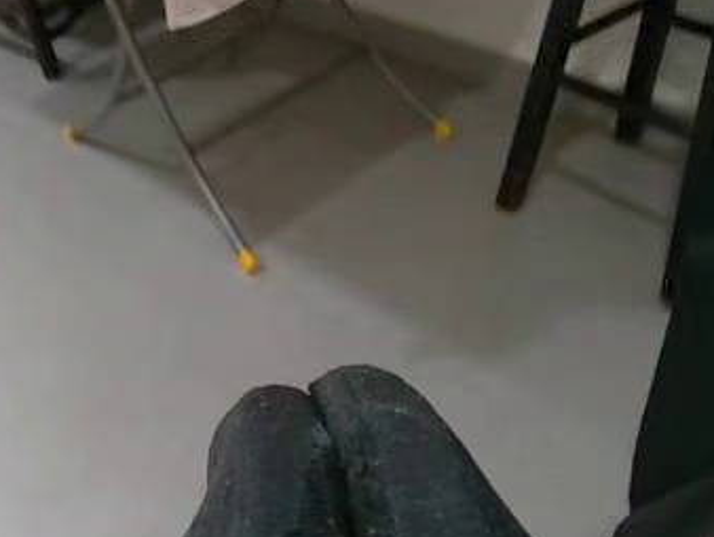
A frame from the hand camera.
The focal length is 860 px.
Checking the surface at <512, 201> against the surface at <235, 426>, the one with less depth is the surface at <235, 426>.
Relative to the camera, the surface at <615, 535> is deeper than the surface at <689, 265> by 146 millimetres.
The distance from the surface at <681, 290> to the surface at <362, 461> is 423 millimetres.
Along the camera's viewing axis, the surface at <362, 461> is 73 millimetres out.
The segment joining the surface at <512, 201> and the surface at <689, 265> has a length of 808 millimetres.
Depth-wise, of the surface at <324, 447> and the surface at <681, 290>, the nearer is the surface at <324, 447>.
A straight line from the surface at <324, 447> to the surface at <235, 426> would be 11 millimetres long.
